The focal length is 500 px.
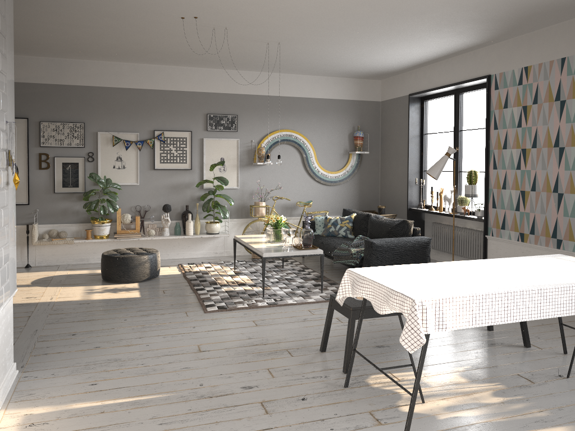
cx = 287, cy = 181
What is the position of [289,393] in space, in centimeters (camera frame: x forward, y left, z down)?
(321, -1, 137)

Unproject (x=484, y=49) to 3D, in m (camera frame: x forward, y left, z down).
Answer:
(6.35, -2.52, -1.69)

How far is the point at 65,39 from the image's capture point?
607 cm

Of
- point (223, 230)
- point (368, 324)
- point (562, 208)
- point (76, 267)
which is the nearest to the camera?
point (368, 324)

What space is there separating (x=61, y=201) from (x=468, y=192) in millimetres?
5732

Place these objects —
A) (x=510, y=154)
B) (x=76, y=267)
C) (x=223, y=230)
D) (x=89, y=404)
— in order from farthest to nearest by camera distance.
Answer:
(x=223, y=230) → (x=76, y=267) → (x=510, y=154) → (x=89, y=404)

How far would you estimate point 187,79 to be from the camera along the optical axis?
7765mm

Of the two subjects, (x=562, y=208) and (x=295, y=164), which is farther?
(x=295, y=164)

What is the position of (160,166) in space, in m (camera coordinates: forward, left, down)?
(7.66, 1.95, -0.23)

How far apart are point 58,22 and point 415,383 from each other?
500cm

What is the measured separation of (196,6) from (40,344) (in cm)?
331

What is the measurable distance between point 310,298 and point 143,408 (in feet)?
8.80

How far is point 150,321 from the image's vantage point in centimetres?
466

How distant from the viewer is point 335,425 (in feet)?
9.23

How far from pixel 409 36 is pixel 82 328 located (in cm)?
467

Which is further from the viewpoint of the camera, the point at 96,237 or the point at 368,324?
the point at 96,237

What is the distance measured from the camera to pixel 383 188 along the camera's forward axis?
881cm

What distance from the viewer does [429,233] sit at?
7.97 m

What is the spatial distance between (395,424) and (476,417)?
0.50 m

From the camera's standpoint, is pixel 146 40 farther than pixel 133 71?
No

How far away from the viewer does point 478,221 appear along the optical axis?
647 cm

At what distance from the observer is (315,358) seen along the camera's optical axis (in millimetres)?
3780

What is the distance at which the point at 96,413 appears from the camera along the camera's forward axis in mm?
2928
